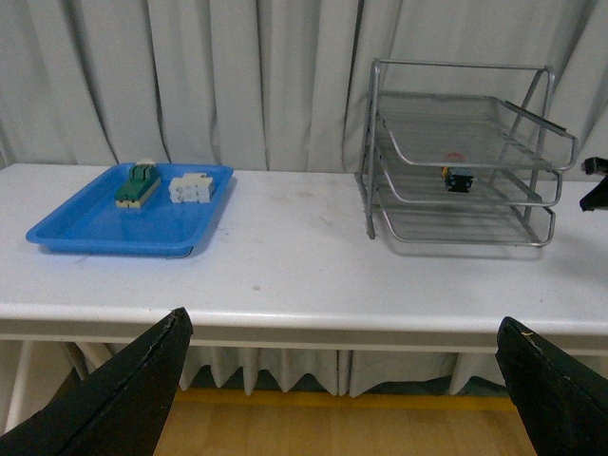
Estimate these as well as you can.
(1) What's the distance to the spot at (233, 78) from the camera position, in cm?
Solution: Approximately 72.9 cm.
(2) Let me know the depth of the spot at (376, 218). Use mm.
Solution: Roughly 679 mm.
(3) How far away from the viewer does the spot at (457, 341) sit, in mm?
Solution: Roughly 484 mm.
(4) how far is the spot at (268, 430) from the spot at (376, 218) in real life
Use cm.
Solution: I get 78.5 cm.
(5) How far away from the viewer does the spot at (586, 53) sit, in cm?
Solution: I'd say 68.3 cm.
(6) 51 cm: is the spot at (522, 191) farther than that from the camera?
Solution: Yep.
